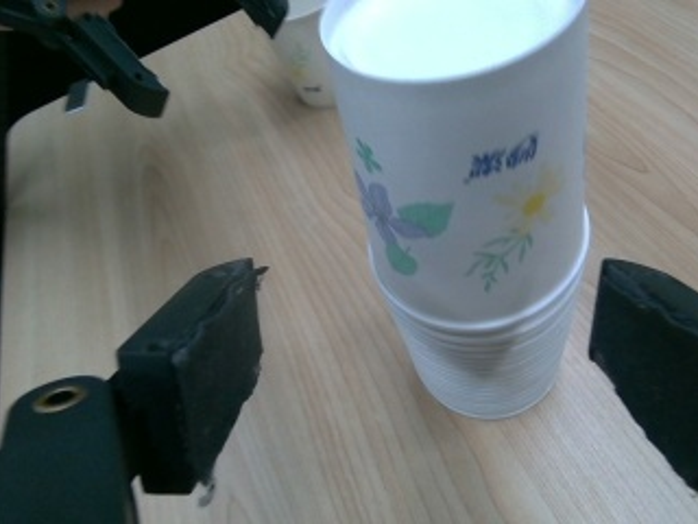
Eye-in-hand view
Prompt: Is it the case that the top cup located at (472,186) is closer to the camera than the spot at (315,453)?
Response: yes

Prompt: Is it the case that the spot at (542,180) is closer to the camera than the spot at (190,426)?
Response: no

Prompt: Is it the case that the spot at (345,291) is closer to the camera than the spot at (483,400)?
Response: no

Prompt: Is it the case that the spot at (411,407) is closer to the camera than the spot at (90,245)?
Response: yes

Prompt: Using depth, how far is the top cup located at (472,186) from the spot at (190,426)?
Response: 7.0 cm

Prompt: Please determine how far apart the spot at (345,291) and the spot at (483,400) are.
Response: 11.1 cm

